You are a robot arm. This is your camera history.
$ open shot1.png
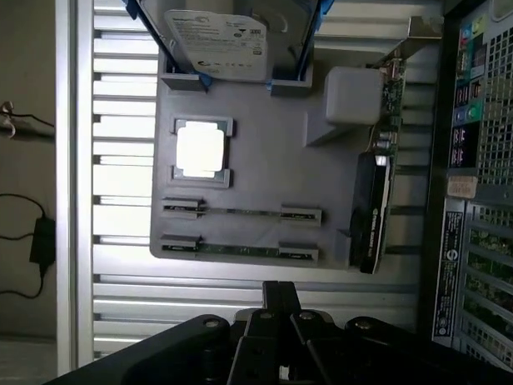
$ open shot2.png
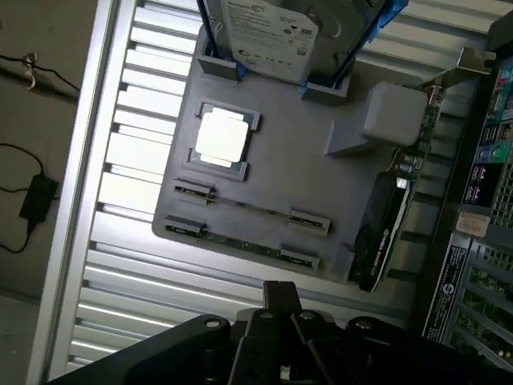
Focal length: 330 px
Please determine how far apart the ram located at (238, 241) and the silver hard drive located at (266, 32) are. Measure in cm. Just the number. 18.2
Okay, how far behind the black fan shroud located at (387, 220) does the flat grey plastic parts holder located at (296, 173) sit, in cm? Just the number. 7.1
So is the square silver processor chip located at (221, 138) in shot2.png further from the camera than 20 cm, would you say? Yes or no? yes
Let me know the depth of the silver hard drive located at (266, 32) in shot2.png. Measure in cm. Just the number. 21.6
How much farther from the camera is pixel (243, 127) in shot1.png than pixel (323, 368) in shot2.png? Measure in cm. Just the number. 23.2
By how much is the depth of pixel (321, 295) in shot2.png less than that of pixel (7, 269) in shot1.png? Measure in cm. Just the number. 88.3
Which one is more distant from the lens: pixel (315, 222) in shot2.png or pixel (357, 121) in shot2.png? pixel (315, 222) in shot2.png
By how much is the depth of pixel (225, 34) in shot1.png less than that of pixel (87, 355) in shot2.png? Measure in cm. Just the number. 11.9
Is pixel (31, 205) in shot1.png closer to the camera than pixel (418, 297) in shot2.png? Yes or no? no
